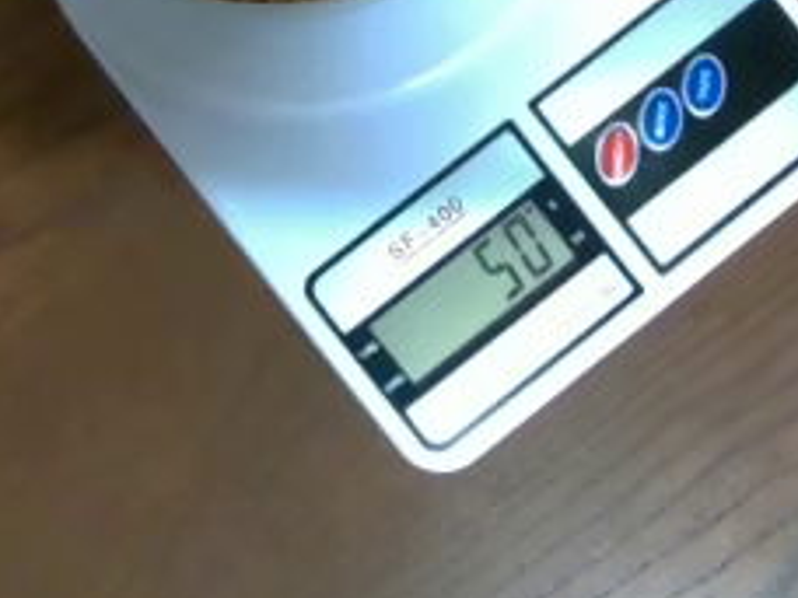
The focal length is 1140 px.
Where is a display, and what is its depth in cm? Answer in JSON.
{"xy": [512, 257], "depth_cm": 28.6}
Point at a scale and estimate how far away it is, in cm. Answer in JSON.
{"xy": [491, 145], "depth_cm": 28.7}
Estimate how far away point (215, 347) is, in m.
0.30
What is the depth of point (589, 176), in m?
0.29
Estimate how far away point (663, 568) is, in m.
0.29
